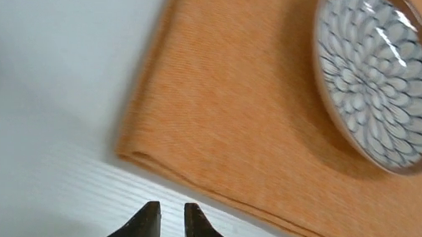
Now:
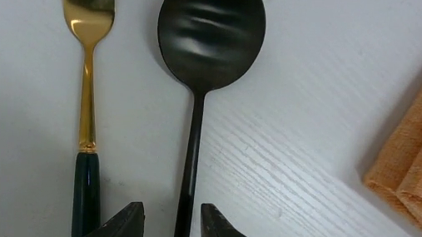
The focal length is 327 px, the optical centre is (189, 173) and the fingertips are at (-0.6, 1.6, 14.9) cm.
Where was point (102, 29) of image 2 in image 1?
out of view
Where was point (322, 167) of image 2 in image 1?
[81, 154]
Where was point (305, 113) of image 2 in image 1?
[51, 112]
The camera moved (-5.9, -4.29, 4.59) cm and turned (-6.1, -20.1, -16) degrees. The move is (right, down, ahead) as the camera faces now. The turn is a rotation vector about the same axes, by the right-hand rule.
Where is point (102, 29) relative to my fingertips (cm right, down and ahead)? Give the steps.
Same point in image 1: out of view, so can't triangulate
Depth by eye: about 15.4 cm
Right of the camera = (x - centre x) * depth / focal length = (102 - 189) * 15.4 / 327 = -4.1 cm
Down from the camera = (y - centre y) * depth / focal length = (29 - 173) * 15.4 / 327 = -6.8 cm
Offset = (right, down, depth) - fingertips = (-4.1, -6.8, 15.4) - (-0.6, 1.6, 14.9) = (-3.5, -8.4, 0.5) cm
Would closing now pinch that exact spot? no
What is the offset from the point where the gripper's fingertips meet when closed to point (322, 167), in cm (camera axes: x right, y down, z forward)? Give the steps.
Same point in image 1: (81, 154)
Lens distortion: small
Without the rotation = (81, 154) rotated by (6.1, 20.1, 16) degrees = (211, 108)
Parallax in x = 211 - 322 = -111 px
Pixels from centre = 211 - 189 = 22 px
Depth = (focal length * move right - pixels from centre * move ahead) / parallax = (327 * (-5.9) - 22 * 4.59) / (-111) = (-1929.3 - 100.98) / (-111) = -2030.28 / (-111) = 18.3 cm
Right of the camera = (x - centre x) * depth / focal length = (322 - 189) * 18.3 / 327 = 7.4 cm
Down from the camera = (y - centre y) * depth / focal length = (167 - 173) * 18.3 / 327 = -0.3 cm
Offset = (right, down, depth) - fingertips = (7.4, -0.3, 18.3) - (-0.6, 1.6, 14.9) = (8.0, -1.9, 3.4) cm
Would closing now pinch that exact spot? no
